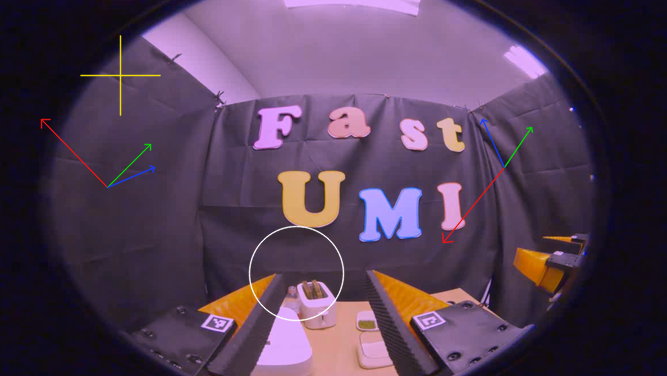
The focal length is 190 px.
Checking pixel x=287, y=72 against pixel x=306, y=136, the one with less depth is pixel x=306, y=136.
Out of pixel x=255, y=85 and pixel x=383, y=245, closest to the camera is pixel x=383, y=245.
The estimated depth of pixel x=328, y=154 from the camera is 41.3 inches.
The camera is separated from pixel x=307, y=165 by 40.8 inches.
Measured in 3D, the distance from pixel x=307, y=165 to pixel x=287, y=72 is 88.0 inches.
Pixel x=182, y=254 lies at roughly 27.7 inches from the camera.
